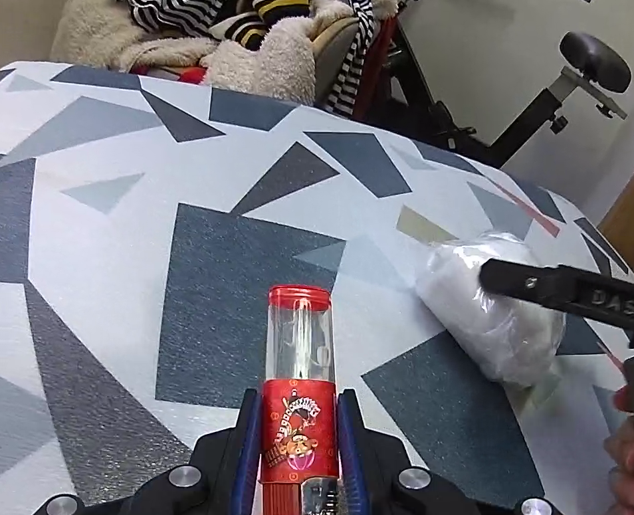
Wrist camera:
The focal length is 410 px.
> I'm wondering how far the spot at pixel 492,376 is from the spot at pixel 39,10. [inches]
about 39.8 inches
> If you stretched a string from the spot at pixel 46,452 straight to the spot at pixel 33,425, how long would it be (inches)?
about 0.5 inches
> The spot at pixel 261,435 vs the spot at pixel 492,376: is the first one nearer the camera?
yes
